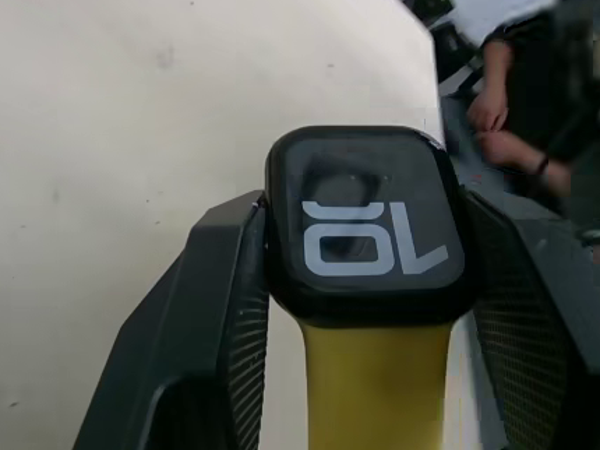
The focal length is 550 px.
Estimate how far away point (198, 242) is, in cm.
7.9
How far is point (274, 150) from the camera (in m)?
0.105
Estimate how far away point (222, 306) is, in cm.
6.5
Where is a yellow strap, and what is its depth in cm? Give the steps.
Position in the image: (376, 382)
Opposite edges: (309, 405), (443, 405)
Size in pixels = 443 - 309 = 134 px
True size: about 2.2 cm
Distance from the camera = focal length * true size / size in pixels = 550 * 2.2 / 134 = 9.0 cm
